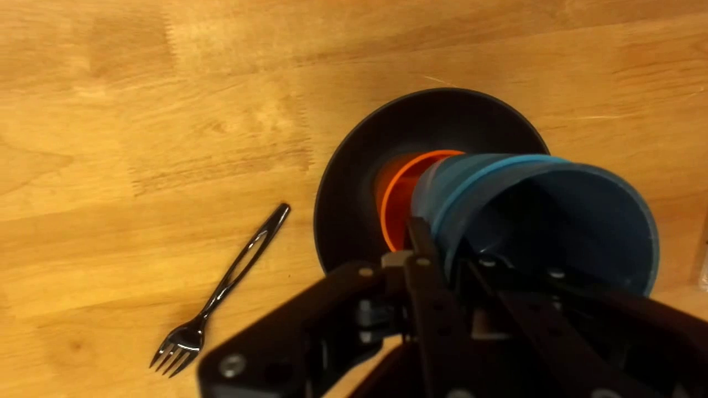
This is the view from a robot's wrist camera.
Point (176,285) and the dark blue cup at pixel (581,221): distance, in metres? 0.290 m
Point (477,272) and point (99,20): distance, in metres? 0.293 m
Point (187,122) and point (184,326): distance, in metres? 0.159 m
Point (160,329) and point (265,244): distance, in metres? 0.112 m
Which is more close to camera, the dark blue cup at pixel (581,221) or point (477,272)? Point (477,272)
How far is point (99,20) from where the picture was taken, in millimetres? 272 mm
